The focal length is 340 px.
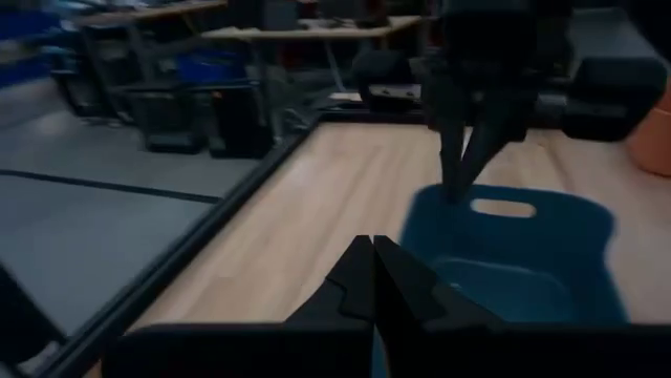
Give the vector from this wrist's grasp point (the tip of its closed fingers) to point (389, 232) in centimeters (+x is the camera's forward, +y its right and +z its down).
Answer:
(26.5, 4.7, 2.5)

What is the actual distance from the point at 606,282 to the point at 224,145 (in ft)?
8.47

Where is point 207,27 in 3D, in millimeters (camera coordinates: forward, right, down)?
(3627, -1409, -1768)

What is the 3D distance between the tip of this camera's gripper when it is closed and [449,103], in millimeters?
160

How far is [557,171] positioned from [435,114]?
30.4cm

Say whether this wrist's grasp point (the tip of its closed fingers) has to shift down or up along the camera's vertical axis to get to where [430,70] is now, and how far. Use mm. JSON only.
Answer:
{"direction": "up", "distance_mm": 106}

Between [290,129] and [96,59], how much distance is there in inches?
137.35

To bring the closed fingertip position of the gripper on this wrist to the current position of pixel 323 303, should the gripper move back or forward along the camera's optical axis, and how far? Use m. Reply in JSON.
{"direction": "back", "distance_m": 0.047}

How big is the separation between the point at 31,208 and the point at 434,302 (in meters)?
2.93

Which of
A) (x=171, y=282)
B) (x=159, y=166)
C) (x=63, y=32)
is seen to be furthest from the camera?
(x=63, y=32)

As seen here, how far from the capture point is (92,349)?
0.27 metres

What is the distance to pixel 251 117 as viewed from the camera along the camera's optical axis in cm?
243.4

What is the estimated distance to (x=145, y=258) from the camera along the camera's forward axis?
1655 millimetres

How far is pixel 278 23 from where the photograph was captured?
2.78m

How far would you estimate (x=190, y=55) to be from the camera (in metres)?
3.34

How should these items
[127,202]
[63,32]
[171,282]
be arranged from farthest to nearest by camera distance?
[63,32]
[127,202]
[171,282]

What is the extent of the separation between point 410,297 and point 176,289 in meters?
0.32

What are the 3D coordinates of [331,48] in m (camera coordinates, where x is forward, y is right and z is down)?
(2.959, -0.053, -1.252)

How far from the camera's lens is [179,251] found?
0.35m

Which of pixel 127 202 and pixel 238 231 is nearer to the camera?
pixel 238 231

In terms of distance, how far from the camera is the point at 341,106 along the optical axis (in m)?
0.70

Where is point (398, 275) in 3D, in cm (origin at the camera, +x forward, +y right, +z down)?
(7.6, 1.4, 1.9)

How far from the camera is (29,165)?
280.2cm

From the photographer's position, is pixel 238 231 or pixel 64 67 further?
pixel 64 67

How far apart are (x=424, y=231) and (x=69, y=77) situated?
4231mm

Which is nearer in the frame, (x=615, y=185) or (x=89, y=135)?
(x=615, y=185)

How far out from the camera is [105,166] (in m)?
2.65
